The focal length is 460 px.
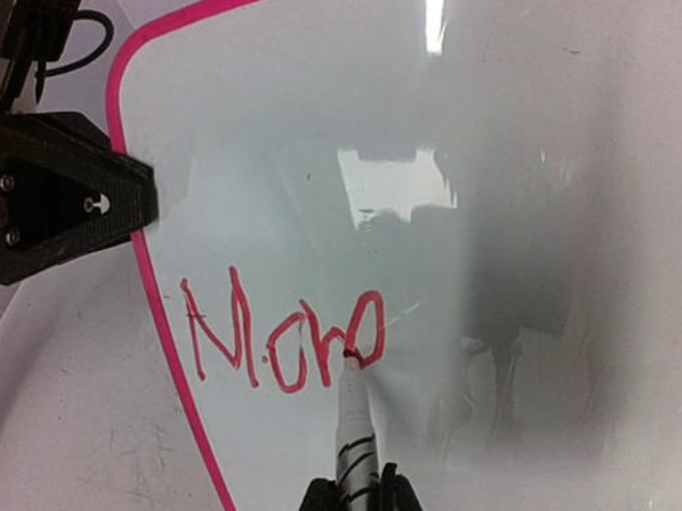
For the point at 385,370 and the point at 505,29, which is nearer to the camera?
the point at 505,29

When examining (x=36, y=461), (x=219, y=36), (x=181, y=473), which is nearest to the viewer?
(x=219, y=36)

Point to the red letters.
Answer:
(280, 340)

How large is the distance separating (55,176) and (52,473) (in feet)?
1.08

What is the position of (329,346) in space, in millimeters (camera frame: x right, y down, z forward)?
(-4, 28, 139)

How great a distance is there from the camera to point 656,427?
4.55 inches

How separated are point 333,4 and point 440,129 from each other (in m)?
0.04

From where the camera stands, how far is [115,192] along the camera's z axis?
139 millimetres

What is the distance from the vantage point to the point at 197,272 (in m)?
0.14

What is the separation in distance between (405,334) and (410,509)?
2.43 inches

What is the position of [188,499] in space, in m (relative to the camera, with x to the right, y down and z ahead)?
(-0.112, 0.176, 0.288)

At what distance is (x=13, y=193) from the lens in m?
0.14

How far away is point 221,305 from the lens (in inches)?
5.73

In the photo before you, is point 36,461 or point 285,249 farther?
point 36,461

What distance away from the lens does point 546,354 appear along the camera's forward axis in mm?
120

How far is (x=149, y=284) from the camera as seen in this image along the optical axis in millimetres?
152

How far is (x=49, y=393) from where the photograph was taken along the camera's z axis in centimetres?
39.6

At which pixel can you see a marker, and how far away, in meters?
(356, 439), 0.103 meters

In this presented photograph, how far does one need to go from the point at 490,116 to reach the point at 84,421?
41.7cm
